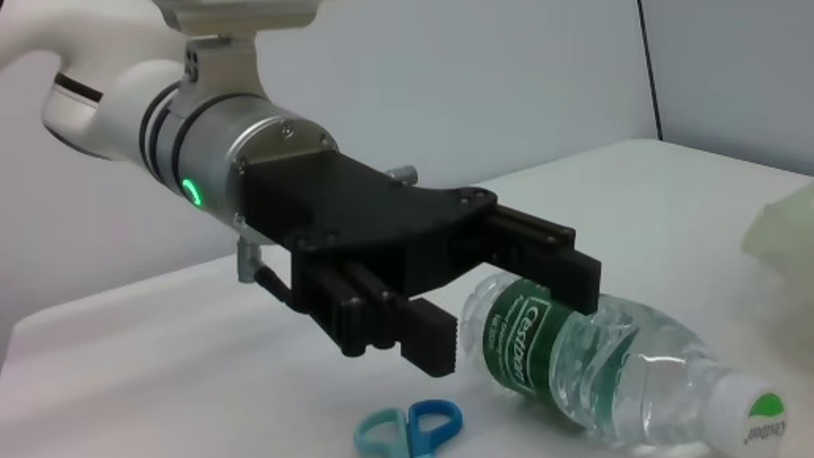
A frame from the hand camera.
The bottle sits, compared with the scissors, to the right in the photo.
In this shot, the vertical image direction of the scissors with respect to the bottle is down.
